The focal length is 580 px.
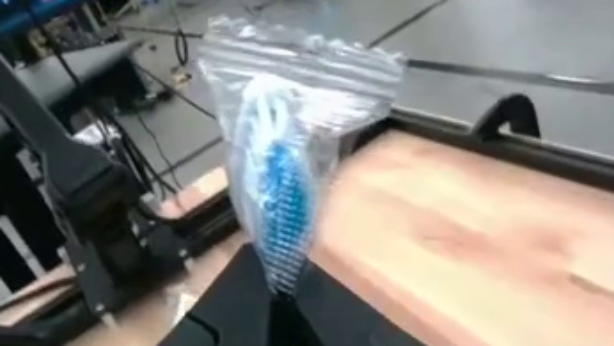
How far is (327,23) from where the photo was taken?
4205 mm

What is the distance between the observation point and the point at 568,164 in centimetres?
56.1

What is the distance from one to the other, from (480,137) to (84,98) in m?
0.75

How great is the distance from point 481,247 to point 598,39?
8.000 ft

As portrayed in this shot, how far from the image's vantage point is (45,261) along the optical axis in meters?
1.01

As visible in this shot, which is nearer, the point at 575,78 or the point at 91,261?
the point at 91,261

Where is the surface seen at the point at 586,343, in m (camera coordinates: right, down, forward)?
(0.183, 0.113, 0.415)

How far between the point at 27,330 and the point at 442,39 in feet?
9.75

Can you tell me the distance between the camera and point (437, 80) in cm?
284.8

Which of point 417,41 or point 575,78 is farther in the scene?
point 417,41

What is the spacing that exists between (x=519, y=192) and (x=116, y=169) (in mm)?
395

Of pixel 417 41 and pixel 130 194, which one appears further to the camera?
pixel 417 41

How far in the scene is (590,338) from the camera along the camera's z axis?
41.9cm

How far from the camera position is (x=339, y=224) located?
62.1 centimetres

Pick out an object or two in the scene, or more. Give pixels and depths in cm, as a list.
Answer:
- wrapper (275,274): 8.9 cm

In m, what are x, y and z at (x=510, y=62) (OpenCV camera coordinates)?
(0.888, -0.492, 2.728)

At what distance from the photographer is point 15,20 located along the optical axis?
40.58 inches

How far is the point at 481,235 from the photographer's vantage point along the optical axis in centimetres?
53.8
